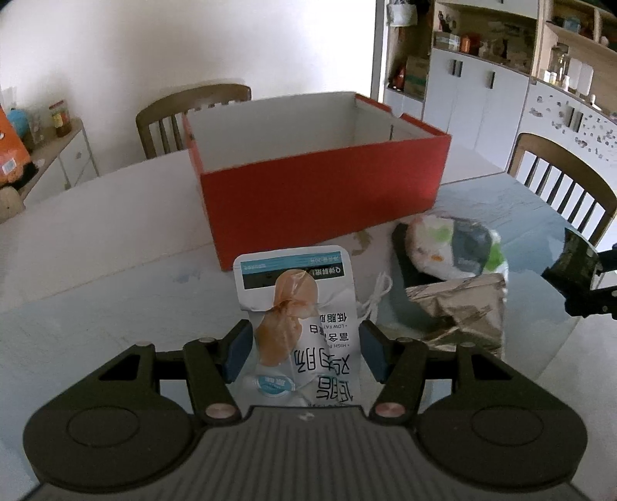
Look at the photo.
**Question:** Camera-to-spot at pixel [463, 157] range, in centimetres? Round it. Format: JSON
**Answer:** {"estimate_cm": 50}

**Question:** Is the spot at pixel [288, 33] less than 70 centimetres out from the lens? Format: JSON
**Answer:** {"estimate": false}

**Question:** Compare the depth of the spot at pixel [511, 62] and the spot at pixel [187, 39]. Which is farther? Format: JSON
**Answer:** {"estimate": "spot at pixel [511, 62]"}

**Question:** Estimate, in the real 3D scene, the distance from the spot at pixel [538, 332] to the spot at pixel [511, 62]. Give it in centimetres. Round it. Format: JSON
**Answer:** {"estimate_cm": 227}

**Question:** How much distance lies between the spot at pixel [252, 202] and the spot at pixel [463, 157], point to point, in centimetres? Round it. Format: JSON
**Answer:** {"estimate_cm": 48}

